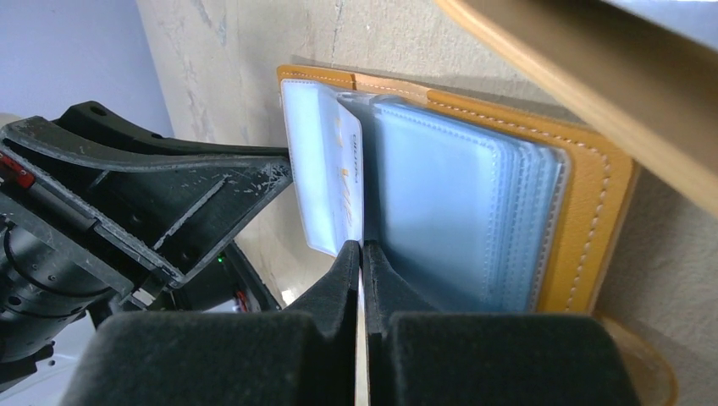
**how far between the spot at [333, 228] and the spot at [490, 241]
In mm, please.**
89

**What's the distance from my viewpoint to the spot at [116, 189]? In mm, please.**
179

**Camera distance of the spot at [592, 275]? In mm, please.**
84

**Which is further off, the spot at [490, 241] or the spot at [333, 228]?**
spot at [333, 228]

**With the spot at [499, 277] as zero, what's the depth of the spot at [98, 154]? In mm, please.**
67

